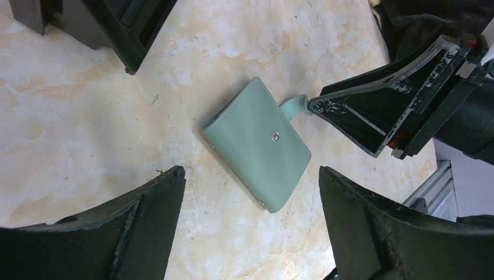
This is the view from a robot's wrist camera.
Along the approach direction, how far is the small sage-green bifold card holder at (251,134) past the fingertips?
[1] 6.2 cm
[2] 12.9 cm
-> 1
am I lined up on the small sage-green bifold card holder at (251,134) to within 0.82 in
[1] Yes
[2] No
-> 2
